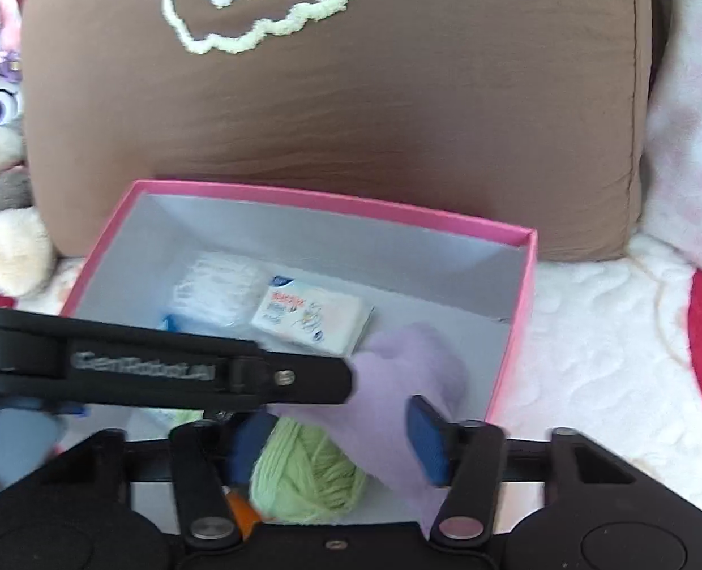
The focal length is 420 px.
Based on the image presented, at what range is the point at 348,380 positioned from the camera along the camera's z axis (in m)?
0.12

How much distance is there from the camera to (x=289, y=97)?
219mm

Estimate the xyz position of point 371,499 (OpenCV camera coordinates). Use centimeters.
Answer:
(1.3, 12.9, 23.3)

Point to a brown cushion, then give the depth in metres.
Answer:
(339,118), 0.216 metres

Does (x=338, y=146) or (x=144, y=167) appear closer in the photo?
(x=338, y=146)

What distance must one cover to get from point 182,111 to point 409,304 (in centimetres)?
20.7

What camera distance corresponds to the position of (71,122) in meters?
0.32

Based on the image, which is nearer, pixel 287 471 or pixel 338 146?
pixel 287 471

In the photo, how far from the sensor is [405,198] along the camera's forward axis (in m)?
0.24

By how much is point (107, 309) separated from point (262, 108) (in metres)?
0.19

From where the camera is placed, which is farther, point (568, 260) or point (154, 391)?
point (568, 260)

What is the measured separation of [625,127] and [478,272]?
0.376ft

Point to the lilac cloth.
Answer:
(407, 367)

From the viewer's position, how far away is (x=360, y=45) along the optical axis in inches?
7.13

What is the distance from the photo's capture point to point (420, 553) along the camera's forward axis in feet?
0.17

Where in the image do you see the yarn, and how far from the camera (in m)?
(308, 474), 0.190 m

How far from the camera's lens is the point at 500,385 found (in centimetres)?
14.9

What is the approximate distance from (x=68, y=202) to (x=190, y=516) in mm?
448

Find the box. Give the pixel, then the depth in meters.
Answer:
[339, 200], 0.212 meters

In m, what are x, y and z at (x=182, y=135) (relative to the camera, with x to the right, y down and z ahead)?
(-0.118, -0.107, 0.268)

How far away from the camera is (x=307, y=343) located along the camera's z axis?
0.913ft
